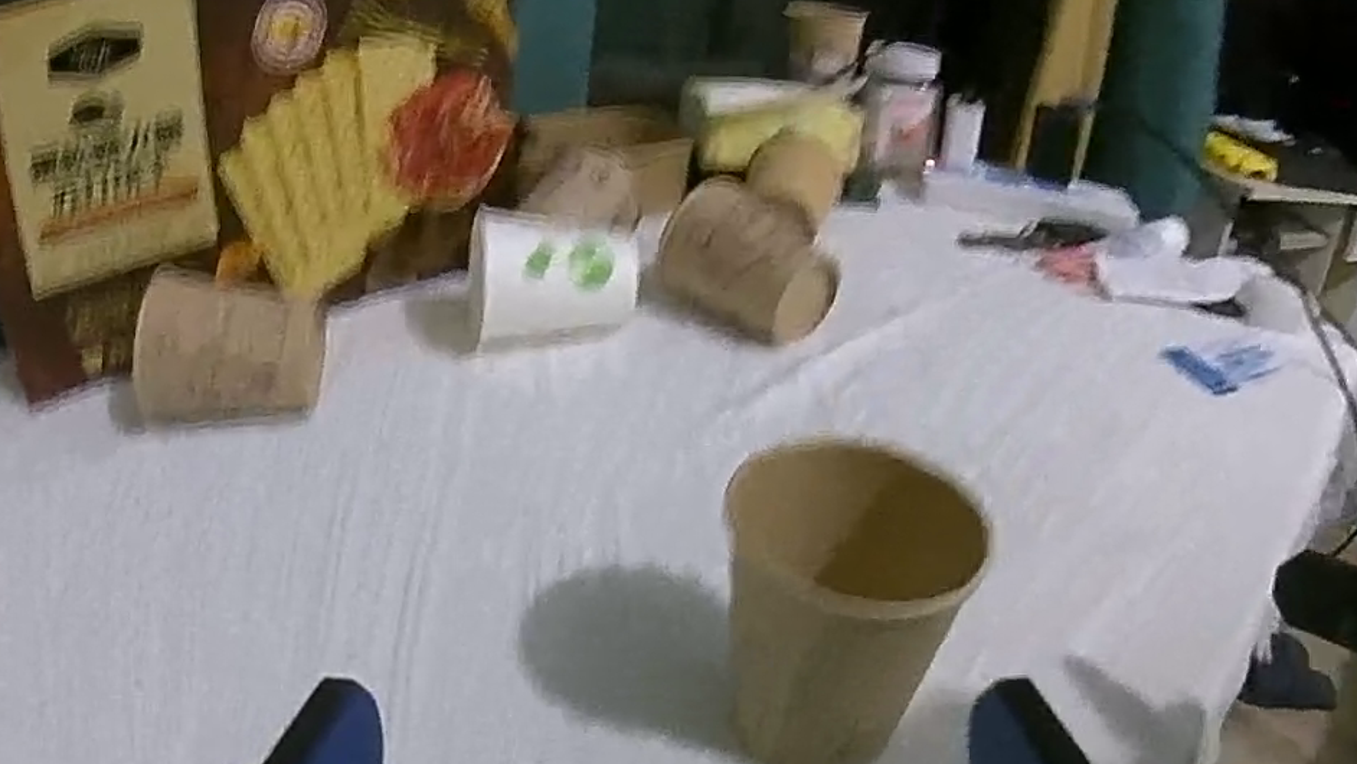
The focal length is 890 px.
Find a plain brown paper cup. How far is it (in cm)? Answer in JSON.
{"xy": [862, 551], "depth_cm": 27.2}
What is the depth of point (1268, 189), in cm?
107.6
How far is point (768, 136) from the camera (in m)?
0.63
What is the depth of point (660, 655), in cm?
29.9
